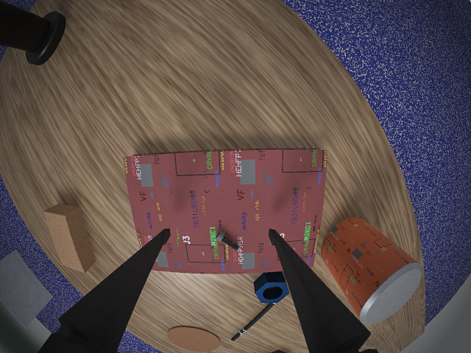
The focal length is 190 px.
Question: distance from camera to the can located at (369,269)? Answer in a sentence.
Answer: The can located at (369,269) lies at roughly 0.122 meters from the camera.

Question: distance from camera to the box located at (70,237)? Answer in a sentence.
Answer: The box located at (70,237) lies at roughly 0.175 meters from the camera.

Question: distance from camera to the pencil located at (253,321)? Answer in a sentence.
Answer: The pencil located at (253,321) lies at roughly 0.234 meters from the camera.

Question: distance from camera to the book located at (227,206)? Answer in a sentence.
Answer: The book located at (227,206) lies at roughly 0.178 meters from the camera.

Question: distance from camera to the surface at (173,313)? Answer in a sentence.
Answer: The surface at (173,313) lies at roughly 0.239 meters from the camera.

